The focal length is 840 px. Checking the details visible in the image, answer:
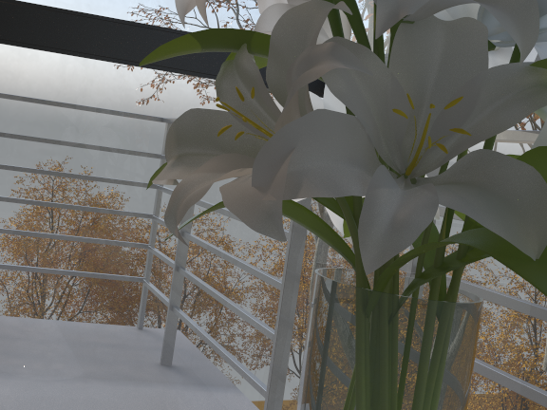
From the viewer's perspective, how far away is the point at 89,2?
4147 millimetres

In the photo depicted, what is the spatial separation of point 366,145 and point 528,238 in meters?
0.13

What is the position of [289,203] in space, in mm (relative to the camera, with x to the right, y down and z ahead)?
(13, -2, 743)

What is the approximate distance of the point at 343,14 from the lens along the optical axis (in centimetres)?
79

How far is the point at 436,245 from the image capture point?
2.04ft

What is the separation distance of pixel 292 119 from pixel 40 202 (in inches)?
287

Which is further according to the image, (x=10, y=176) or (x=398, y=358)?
(x=10, y=176)

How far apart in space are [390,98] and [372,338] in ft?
0.62

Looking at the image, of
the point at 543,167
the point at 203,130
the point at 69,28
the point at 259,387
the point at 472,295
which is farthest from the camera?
the point at 259,387

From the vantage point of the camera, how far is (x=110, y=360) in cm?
731

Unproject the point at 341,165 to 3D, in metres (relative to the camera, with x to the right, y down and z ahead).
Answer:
(0.05, -0.03, 0.59)

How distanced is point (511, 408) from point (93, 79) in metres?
51.1

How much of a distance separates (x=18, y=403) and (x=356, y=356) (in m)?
6.17

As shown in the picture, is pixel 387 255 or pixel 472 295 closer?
pixel 387 255

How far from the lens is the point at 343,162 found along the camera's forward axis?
0.59 meters

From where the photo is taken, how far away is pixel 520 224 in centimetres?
57

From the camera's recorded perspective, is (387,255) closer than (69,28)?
Yes

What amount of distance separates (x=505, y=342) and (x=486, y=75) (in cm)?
5428

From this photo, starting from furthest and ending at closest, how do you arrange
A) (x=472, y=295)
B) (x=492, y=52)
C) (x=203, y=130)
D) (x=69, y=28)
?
(x=69, y=28), (x=492, y=52), (x=472, y=295), (x=203, y=130)

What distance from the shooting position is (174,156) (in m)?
0.69

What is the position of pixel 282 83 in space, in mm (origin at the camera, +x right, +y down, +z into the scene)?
(7, -96, 660)

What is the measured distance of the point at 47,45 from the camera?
1712mm

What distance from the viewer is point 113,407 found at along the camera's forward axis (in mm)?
6607
